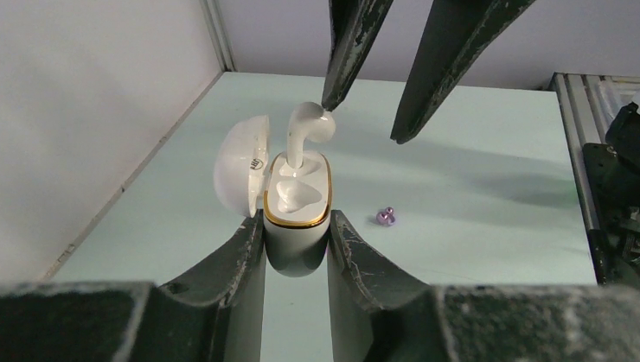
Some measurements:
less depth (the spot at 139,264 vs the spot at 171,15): spot at 139,264
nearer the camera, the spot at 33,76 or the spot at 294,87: spot at 33,76
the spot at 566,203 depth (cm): 53.1
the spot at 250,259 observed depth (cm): 9.6
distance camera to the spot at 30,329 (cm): 3.1
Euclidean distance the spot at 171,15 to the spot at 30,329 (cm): 82.2
